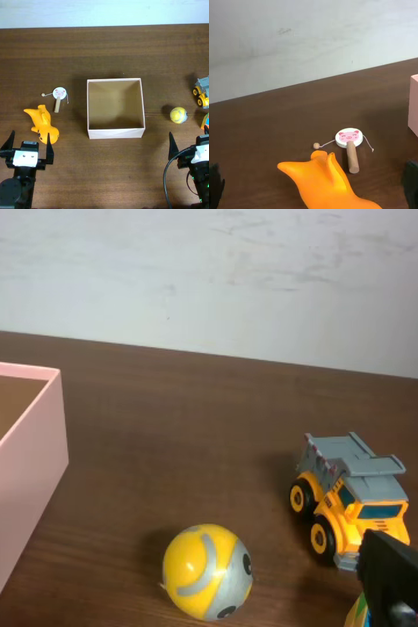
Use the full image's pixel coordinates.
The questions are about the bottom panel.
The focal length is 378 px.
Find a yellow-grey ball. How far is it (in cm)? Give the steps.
Location: (207, 570)
Edge pixels: (174, 538), (241, 606)
Apparent span = √((241 - 174)² + (606 - 538)²) = 95 px
True span ≈ 5.6 cm
Distance from the camera = focal length · true span / apparent span = 378 · 5.6 / 95 = 22.3 cm
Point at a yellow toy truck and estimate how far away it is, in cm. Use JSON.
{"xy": [352, 505], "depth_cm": 26.2}
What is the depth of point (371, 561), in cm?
8.9
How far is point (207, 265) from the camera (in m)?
0.542
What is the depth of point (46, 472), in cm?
31.2
